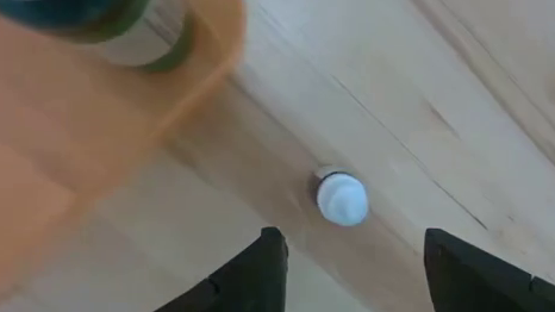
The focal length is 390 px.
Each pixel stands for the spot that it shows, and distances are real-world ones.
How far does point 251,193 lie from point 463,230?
4.05 inches

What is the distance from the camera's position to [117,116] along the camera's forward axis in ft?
0.547

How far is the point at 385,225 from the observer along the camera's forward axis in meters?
0.175

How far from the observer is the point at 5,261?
6.68 inches

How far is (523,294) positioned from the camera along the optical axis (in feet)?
0.202

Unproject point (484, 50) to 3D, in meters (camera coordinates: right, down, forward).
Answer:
(0.095, -0.048, 0.170)

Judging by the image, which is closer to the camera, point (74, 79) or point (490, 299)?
point (490, 299)

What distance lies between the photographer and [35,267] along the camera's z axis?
17.1 centimetres

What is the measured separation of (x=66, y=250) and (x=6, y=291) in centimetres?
2.9

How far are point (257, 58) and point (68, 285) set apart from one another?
0.412 ft

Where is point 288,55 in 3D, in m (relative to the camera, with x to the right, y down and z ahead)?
(0.005, -0.043, 0.168)

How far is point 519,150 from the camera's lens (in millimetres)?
174

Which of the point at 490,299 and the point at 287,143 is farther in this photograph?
the point at 287,143

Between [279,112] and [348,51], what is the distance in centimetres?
4.0

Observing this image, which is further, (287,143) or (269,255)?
(287,143)

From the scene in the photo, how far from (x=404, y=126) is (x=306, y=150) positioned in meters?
0.046

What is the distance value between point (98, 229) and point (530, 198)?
20.0 centimetres

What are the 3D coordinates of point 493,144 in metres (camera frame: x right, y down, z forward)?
(0.103, -0.006, 0.174)

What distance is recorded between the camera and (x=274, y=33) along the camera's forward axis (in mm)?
167

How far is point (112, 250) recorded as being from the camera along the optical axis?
171 millimetres

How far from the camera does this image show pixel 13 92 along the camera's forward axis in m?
0.165
